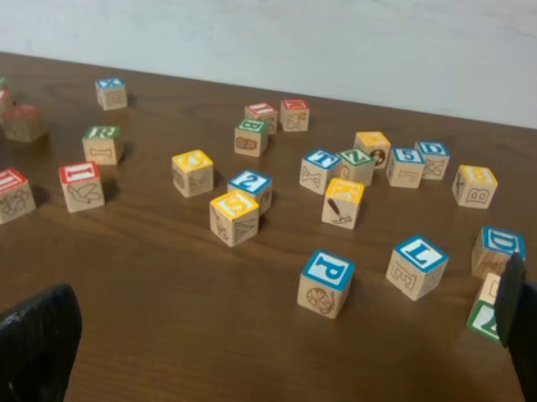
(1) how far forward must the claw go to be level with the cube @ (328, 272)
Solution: Only counting the approach direction, the cube @ (328, 272) is forward of the fingertip plane by 16.0 centimetres.
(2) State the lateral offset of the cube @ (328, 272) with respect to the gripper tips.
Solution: The side-to-side move that centers the gripper on the cube @ (328, 272) is 2.9 centimetres to the right.
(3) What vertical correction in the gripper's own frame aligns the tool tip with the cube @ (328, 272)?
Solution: The TCP, moving up or down in the end effector's frame to center on the cube @ (328, 272), needs to go 11.2 centimetres down.
